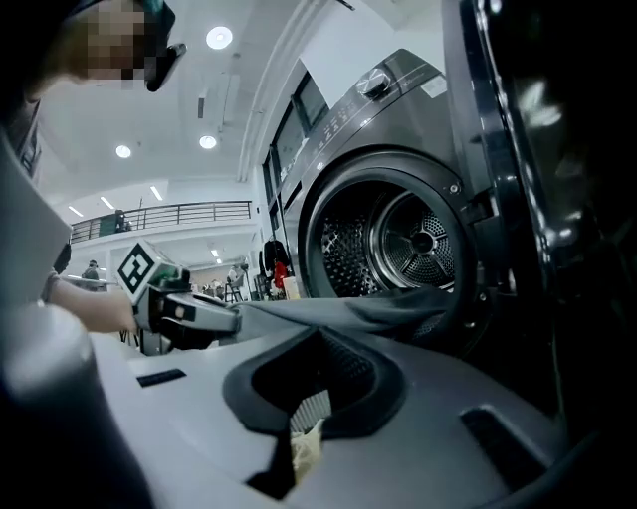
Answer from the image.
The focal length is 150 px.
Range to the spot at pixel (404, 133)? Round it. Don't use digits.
seventeen centimetres
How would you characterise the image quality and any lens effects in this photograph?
Wide-angle distortion, dark edges and slight softness.
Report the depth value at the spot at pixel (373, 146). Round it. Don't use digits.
twenty-one centimetres
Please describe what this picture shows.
A wide-angle view shows an open front-loading laundry machine with grey cloth at its opening, a marked gripper to the left, and a person with a pixelated face leaning in within a large, bright interior.
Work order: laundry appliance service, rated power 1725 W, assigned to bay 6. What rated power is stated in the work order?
1725 W
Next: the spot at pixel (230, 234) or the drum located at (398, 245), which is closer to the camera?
the drum located at (398, 245)
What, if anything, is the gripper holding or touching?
The gripper bearing a black-and-white marker appears to be holding a piece of grey fabric.
